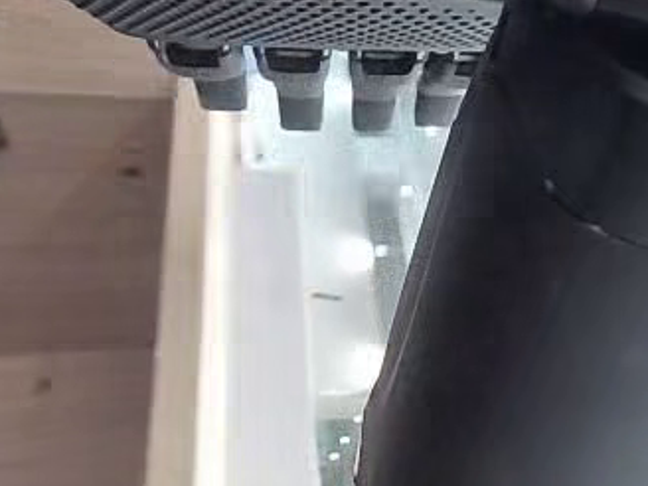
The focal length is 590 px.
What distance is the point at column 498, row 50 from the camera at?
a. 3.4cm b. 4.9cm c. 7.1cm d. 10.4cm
b
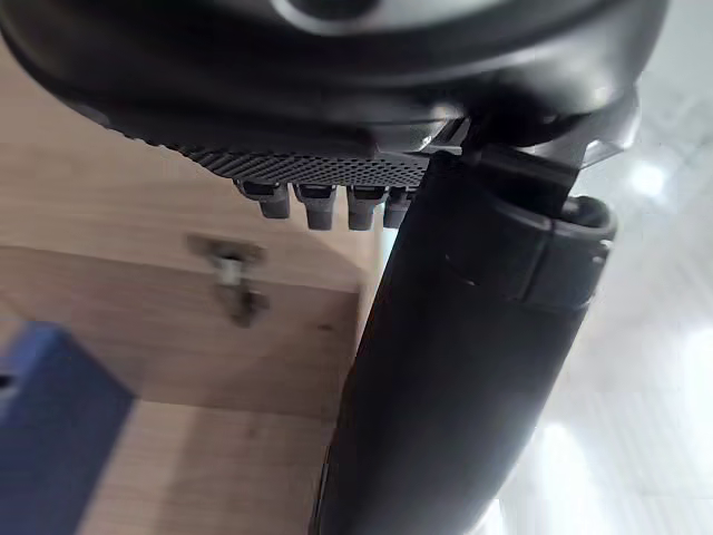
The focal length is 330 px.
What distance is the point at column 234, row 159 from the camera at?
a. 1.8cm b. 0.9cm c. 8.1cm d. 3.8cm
c
